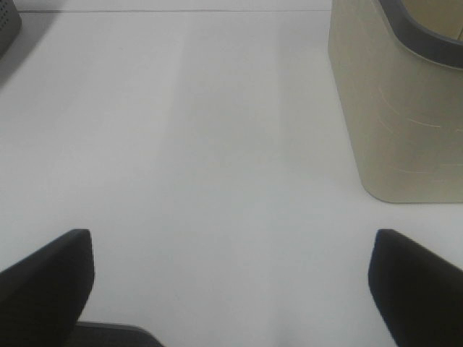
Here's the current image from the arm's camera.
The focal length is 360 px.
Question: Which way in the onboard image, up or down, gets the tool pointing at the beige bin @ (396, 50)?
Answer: up

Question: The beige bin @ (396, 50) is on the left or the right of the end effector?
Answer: right

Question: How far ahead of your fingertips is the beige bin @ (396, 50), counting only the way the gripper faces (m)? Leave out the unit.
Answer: 0.193

